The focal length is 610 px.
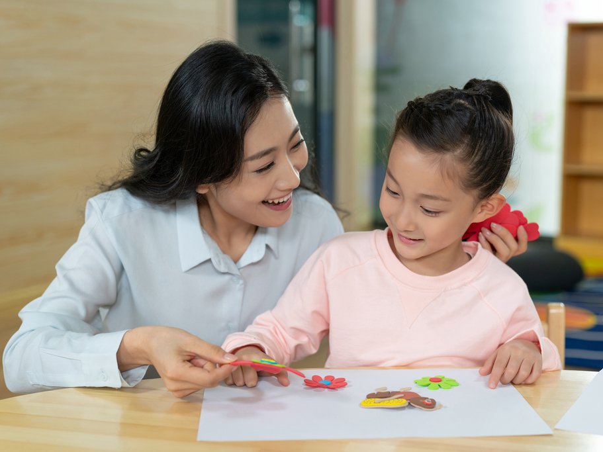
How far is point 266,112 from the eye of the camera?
3.61 ft

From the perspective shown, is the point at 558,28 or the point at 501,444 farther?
the point at 558,28

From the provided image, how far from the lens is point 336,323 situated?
107 centimetres

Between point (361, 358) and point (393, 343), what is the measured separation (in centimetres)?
6

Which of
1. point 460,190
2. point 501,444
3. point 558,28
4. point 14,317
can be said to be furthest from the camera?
point 558,28

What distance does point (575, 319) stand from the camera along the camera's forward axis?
2477 millimetres

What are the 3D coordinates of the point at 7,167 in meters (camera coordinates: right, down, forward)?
(-1.19, -0.24, 2.46)

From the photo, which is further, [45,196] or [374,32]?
[374,32]

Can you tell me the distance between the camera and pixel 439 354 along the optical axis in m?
1.01

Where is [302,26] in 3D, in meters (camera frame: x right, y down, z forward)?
(0.01, -1.41, 4.29)

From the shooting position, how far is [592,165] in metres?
3.80

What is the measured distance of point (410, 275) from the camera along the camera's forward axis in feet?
3.44

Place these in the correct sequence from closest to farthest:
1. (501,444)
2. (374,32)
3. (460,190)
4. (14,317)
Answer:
1. (501,444)
2. (460,190)
3. (14,317)
4. (374,32)

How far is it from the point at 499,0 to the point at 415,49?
0.67 m

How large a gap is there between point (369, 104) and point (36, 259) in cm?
294

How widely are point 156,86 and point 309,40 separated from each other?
5.47ft

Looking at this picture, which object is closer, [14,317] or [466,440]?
[466,440]

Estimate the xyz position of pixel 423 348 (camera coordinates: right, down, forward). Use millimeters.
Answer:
(206, 206, 1019)

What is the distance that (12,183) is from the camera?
248 cm

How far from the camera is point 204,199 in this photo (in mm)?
1257

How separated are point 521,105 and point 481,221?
3139 millimetres

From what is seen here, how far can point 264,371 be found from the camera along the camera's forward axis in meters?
0.92

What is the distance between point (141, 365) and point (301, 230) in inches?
19.9
